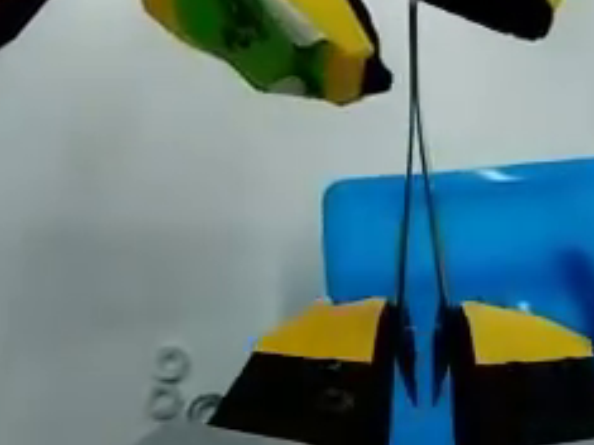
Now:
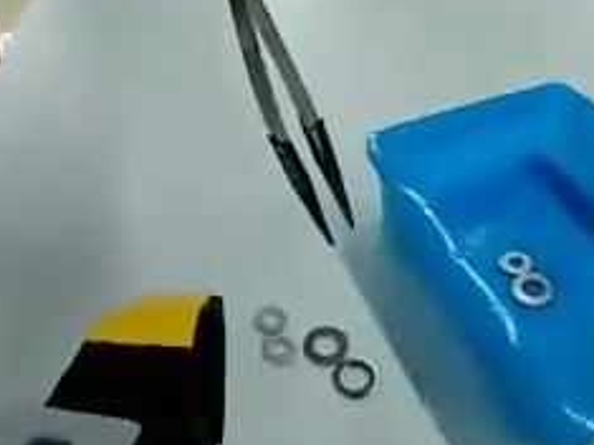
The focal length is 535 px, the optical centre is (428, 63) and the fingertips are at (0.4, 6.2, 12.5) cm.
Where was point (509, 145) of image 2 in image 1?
[543, 230]
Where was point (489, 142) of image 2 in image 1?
[512, 220]
